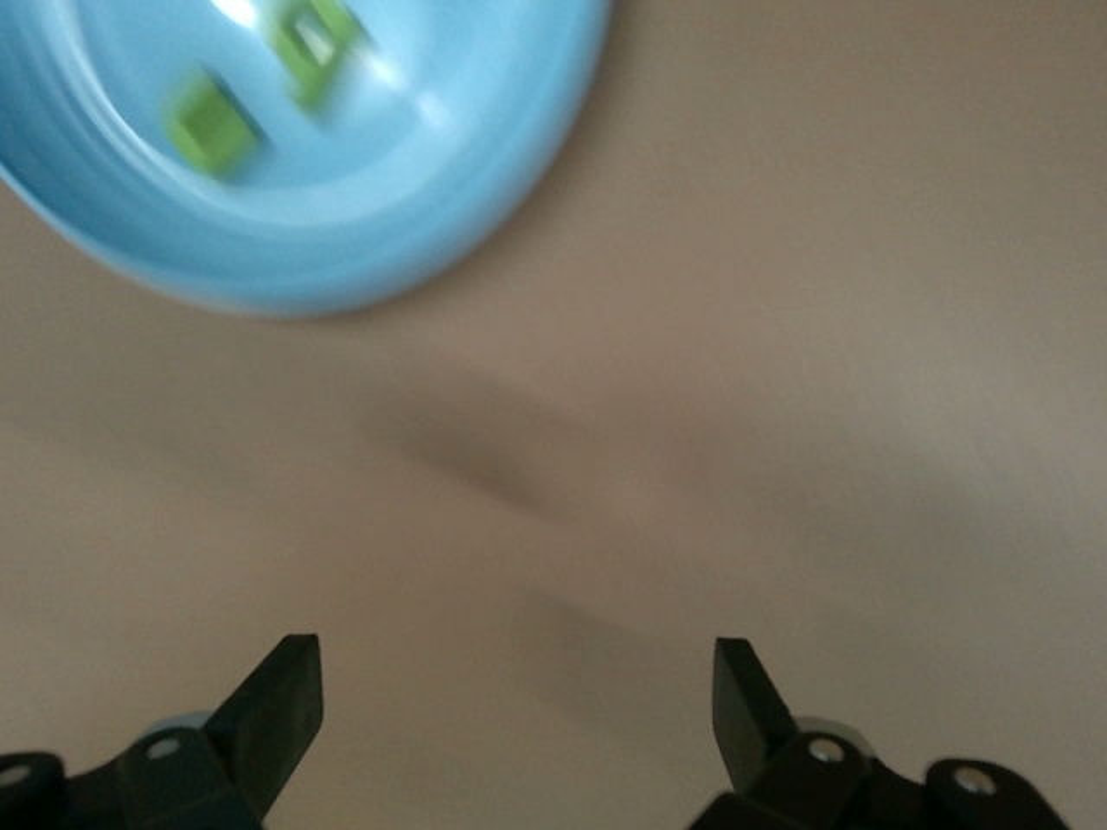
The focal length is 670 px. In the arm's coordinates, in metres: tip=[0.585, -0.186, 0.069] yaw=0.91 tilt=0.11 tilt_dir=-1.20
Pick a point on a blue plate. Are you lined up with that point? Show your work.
Blue plate: at (260, 159)
Going straight down, the gripper lands at: (541, 561)
Offset right in the image ≈ -0.085 m
Offset up in the image ≈ 0.135 m
Image right, in the arm's axes = (cos(yaw), sin(yaw)) = (cos(0.91), sin(0.91)) = (0.614, 0.790)
Image up, in the arm's axes = (-sin(yaw), cos(yaw)) = (-0.790, 0.614)
Move = offset right * image right + offset up * image up = -0.085 * (0.614, 0.790) + 0.135 * (-0.790, 0.614) = (-0.159, 0.016) m
New position = tip + move = (0.585, -0.186) + (-0.159, 0.016) = (0.426, -0.170) m
Length of the move = sqrt((-0.159)^2 + 0.016^2) = 0.160 m
Lined up (within 0.02 m)? 0.160 >= 0.02, so no
